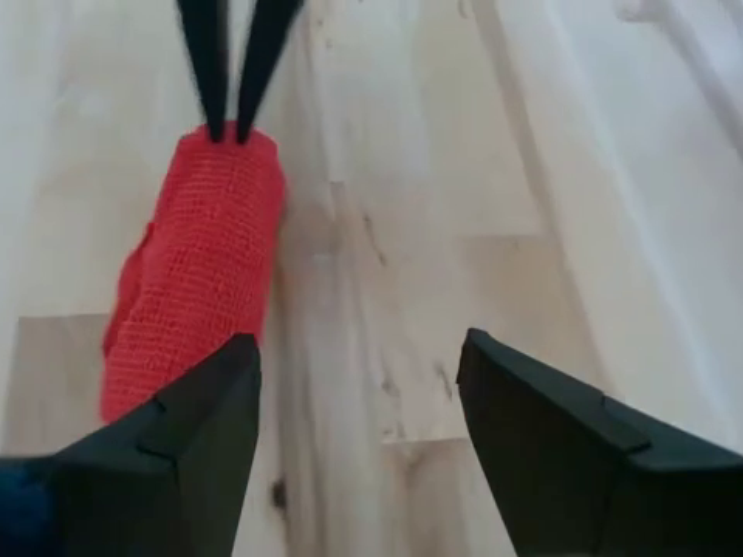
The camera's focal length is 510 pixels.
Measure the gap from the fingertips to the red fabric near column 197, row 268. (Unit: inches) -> 2.2 in
